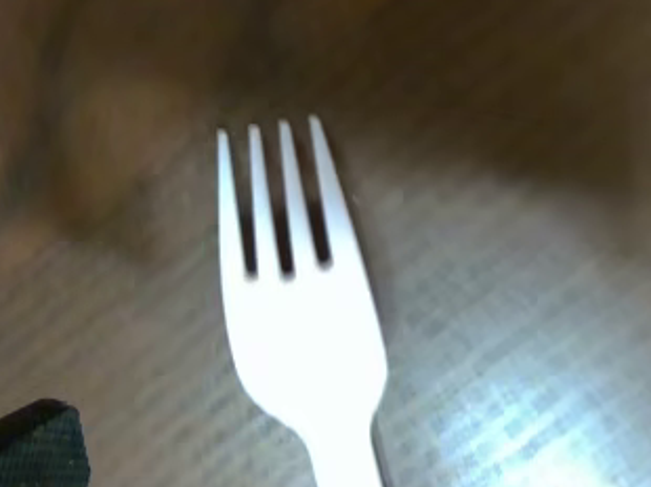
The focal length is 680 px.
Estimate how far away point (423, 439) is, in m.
0.127
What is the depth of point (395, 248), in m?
0.117
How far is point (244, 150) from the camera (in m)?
0.112
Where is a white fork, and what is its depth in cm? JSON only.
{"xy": [303, 324], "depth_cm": 11.7}
